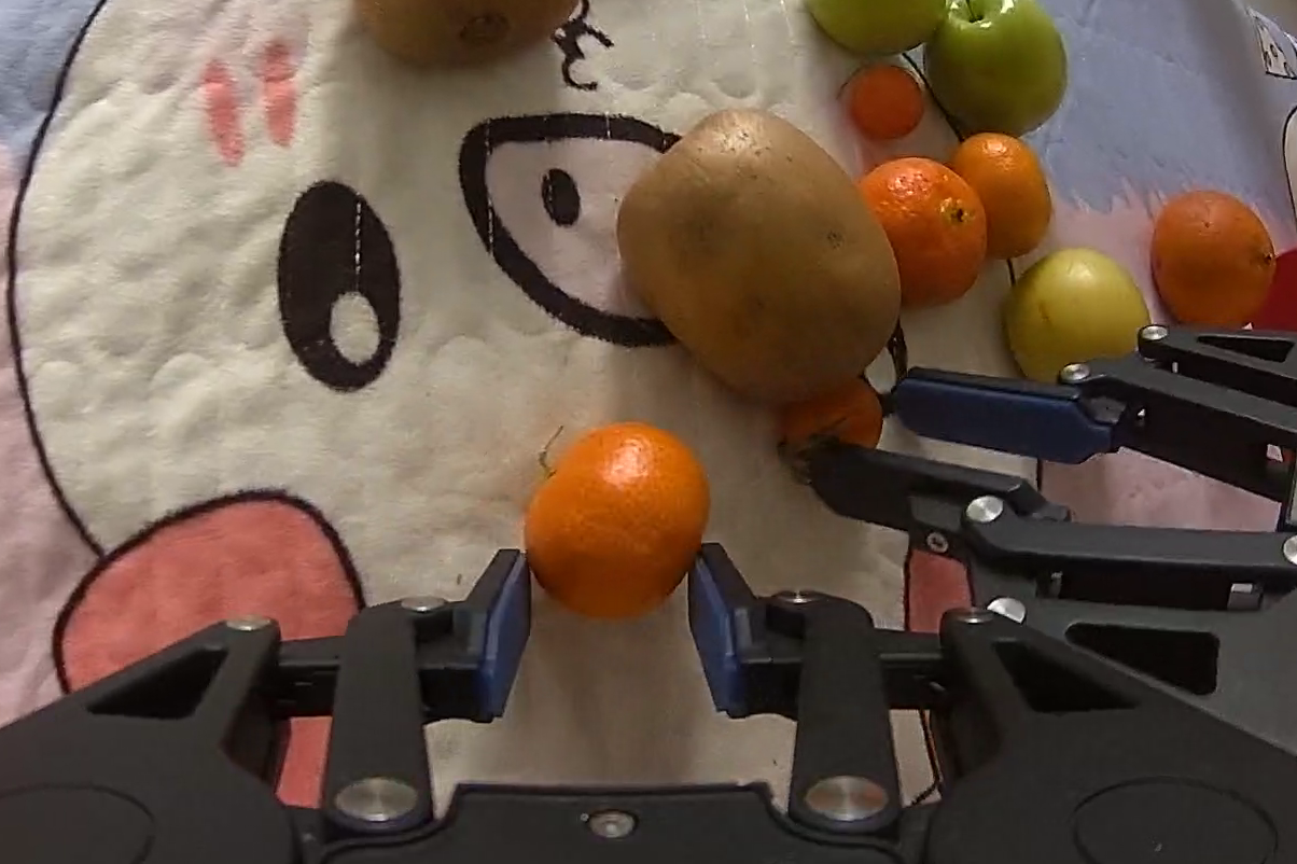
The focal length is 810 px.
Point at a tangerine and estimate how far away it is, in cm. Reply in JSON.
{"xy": [618, 519], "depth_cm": 13.8}
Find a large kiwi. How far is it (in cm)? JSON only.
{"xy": [758, 255], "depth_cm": 15.9}
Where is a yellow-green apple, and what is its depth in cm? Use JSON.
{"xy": [1076, 315], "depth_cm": 20.0}
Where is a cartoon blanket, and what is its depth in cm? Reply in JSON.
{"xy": [69, 266], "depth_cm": 14.9}
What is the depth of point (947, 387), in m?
0.18
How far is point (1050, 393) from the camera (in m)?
0.16
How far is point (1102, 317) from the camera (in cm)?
19.8
